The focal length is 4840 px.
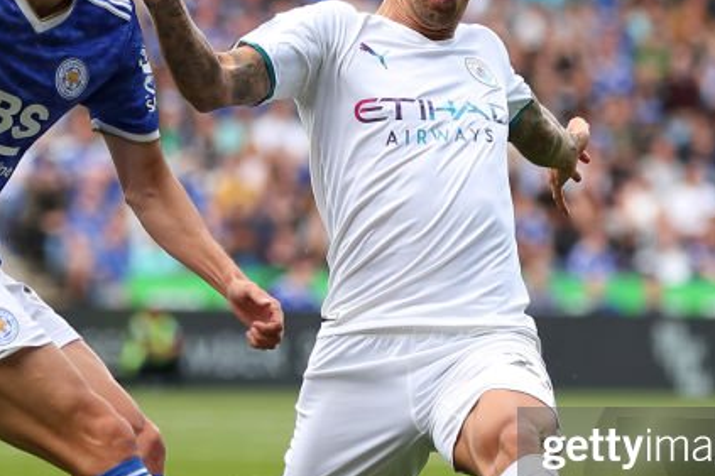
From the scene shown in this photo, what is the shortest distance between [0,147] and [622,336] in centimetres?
4655

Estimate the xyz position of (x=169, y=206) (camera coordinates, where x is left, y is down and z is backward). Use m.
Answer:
(0.56, -0.09, -14.34)

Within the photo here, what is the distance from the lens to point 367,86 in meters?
14.7

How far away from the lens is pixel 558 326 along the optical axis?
5884cm

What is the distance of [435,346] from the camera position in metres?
14.1

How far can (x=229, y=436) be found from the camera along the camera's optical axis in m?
42.5

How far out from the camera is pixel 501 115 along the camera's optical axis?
15.1 metres

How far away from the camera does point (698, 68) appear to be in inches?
2703

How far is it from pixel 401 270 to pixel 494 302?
0.29 metres

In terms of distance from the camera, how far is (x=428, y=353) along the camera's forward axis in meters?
14.1

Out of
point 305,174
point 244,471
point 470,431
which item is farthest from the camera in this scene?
point 305,174

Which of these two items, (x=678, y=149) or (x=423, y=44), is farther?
(x=678, y=149)

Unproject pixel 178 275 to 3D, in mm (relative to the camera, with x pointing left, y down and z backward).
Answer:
(2189, 465, -59150)

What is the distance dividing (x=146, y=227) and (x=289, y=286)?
44.4 meters

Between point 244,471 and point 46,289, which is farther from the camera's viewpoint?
point 46,289

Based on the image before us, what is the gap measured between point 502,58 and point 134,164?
1700 millimetres

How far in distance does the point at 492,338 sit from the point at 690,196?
51196 mm

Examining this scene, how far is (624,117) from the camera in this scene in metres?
66.5

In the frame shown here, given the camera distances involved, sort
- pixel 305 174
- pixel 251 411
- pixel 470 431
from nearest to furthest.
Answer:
pixel 470 431, pixel 251 411, pixel 305 174

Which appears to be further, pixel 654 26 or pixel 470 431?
pixel 654 26

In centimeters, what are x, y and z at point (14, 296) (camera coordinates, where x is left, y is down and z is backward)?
(94, 16, -1329)

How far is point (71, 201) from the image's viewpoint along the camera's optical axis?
58.7m

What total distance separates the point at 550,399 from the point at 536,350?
0.97 metres
